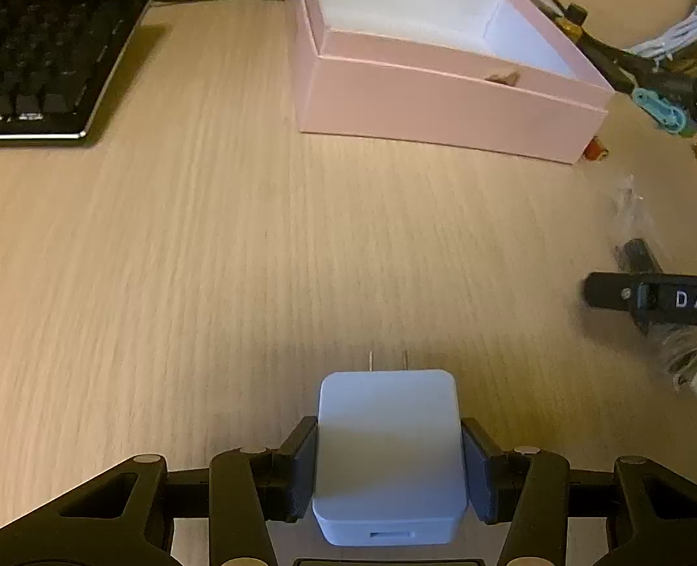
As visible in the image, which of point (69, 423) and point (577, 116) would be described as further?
point (577, 116)

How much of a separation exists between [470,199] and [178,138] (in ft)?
0.555

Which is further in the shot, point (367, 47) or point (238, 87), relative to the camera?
point (238, 87)

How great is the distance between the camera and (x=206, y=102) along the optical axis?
0.900ft

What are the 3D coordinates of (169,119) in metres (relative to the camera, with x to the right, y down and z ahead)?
(-0.105, -0.096, 0.259)

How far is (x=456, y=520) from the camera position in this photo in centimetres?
11.4

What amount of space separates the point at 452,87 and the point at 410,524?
0.231m

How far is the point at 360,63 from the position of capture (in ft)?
0.783

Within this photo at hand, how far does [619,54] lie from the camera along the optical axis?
502 mm

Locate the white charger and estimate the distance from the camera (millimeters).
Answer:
(388, 454), 125 millimeters

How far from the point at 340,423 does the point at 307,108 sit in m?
0.187

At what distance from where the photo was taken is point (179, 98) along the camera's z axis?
27.2 centimetres

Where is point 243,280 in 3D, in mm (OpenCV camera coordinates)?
(-45, -2, 207)

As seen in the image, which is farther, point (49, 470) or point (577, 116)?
point (577, 116)

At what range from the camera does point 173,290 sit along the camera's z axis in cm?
19.6

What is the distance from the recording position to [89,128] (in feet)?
0.737

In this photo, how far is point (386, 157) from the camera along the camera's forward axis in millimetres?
276

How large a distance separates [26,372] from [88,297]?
1.65 inches
